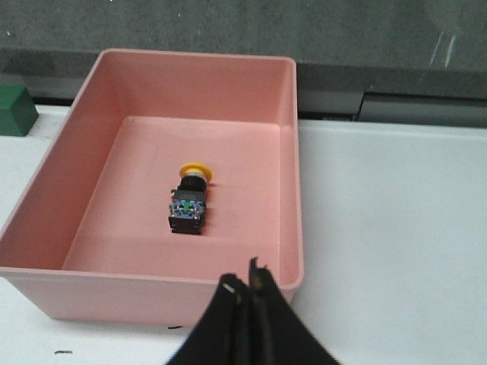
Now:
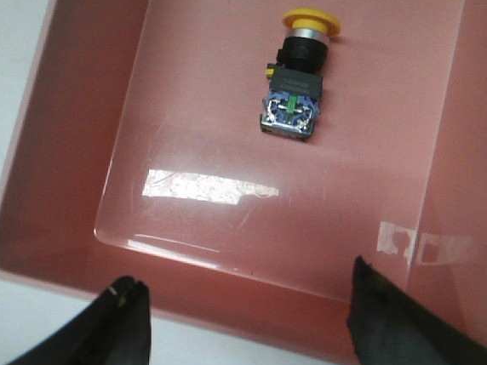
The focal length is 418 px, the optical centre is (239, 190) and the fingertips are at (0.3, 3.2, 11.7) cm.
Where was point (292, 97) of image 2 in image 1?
[187, 202]
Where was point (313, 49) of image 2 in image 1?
[197, 180]
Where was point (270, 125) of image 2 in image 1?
[174, 217]
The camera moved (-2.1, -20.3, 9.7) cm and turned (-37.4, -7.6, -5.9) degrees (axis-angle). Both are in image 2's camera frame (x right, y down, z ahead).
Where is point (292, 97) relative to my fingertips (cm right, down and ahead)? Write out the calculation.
Same point in image 1: (187, 202)
Lens distortion: small
With the camera's turn undone = (187, 202) rotated by (37.4, 7.6, 5.9) degrees = (255, -114)
Disparity in y = -114 - 97 = -211 px
Pixels from centre = -114 - 190 = -304 px
Depth = (focal length * move down - pixels from centre * move ahead) / disparity = (418 * (-20.3) - (-304) * 9.7) / (-211) = (-8485.4 - (-2948.8)) / (-211) = -5536.6 / (-211) = 26.2 cm
Right of the camera = (x - centre x) * depth / focal length = (292 - 239) * 26.2 / 418 = 3.3 cm
Down from the camera = (y - centre y) * depth / focal length = (97 - 190) * 26.2 / 418 = -5.8 cm
From the fingertips = (right, down, depth) - fingertips = (3.3, -5.8, 26.2) - (0.3, 3.2, 11.7) = (3.0, -9.0, 14.5) cm
Between the fingers? no
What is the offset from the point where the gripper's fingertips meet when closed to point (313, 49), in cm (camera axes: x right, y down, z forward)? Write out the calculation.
Same point in image 1: (197, 180)
Lens distortion: small
With the camera's turn undone = (197, 180) rotated by (37.4, 7.6, 5.9) degrees = (270, -148)
Disparity in y = -148 - 49 = -197 px
Pixels from centre = -148 - 190 = -338 px
Depth = (focal length * move down - pixels from centre * move ahead) / disparity = (418 * (-20.3) - (-338) * 9.7) / (-197) = (-8485.4 - (-3278.6)) / (-197) = -5206.8 / (-197) = 26.4 cm
Right of the camera = (x - centre x) * depth / focal length = (313 - 239) * 26.4 / 418 = 4.7 cm
Down from the camera = (y - centre y) * depth / focal length = (49 - 190) * 26.4 / 418 = -8.9 cm
From the fingertips = (right, down, depth) - fingertips = (4.7, -8.9, 26.4) - (0.3, 3.2, 11.7) = (4.4, -12.1, 14.7) cm
Between the fingers? no
